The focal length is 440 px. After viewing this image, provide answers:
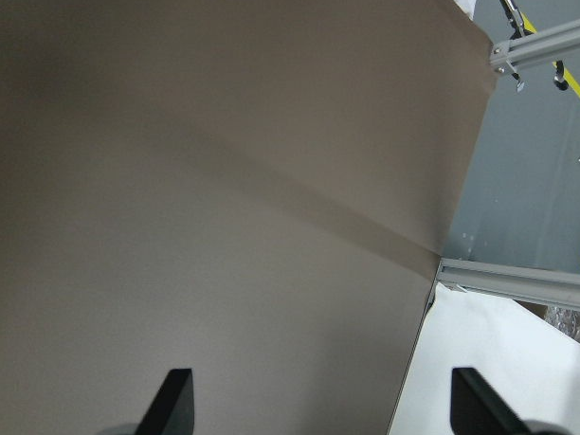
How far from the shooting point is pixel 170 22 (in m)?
0.352

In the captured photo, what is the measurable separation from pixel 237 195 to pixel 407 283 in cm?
22.2

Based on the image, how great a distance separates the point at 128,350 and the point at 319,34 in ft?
1.090

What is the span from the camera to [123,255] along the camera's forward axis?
1.081 feet

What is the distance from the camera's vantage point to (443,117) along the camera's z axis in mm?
516

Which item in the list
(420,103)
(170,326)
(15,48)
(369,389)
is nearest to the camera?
(15,48)

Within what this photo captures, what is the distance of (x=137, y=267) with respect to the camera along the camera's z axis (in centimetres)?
33.5

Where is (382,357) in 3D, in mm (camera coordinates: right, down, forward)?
(97, 148, 463)

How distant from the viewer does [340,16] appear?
1.449ft

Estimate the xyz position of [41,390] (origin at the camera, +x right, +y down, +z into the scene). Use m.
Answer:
(-0.172, 0.120, 0.301)

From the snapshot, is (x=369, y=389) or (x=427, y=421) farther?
(x=427, y=421)

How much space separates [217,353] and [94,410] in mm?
99

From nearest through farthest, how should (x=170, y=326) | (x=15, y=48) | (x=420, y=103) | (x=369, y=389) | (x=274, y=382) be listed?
(x=15, y=48)
(x=170, y=326)
(x=274, y=382)
(x=369, y=389)
(x=420, y=103)

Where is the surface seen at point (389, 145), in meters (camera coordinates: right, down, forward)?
(0.108, -0.078, 0.473)

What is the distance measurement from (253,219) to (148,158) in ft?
0.336

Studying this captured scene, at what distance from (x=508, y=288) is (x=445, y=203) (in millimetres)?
117

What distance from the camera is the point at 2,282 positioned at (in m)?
0.290

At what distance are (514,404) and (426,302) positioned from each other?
23.8 centimetres

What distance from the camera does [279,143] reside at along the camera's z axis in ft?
1.319

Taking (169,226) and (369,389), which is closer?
(169,226)

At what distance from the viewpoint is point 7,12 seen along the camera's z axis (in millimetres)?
294

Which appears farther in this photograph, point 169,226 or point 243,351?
point 243,351

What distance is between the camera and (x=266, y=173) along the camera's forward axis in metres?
0.395
